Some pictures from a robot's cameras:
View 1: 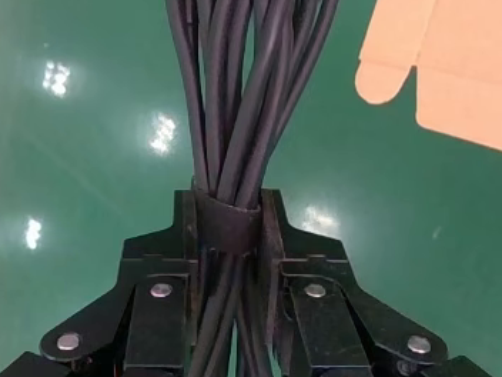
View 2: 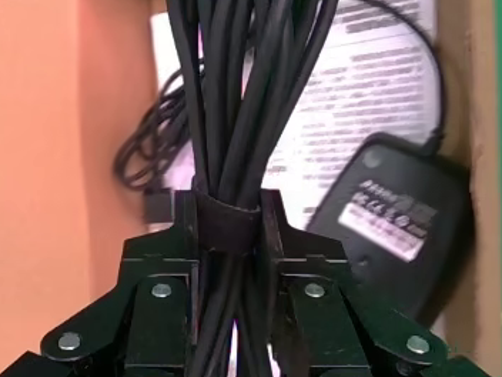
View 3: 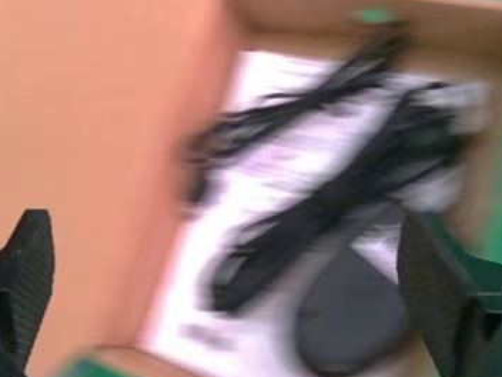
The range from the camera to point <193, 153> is 33.4 centimeters.
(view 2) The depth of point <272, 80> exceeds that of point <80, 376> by 3.9 centimeters.
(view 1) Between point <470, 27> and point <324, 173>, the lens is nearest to point <470, 27>.
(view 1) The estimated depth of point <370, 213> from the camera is 56.6 centimeters.
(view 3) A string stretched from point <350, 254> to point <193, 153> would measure 10.1 centimeters.
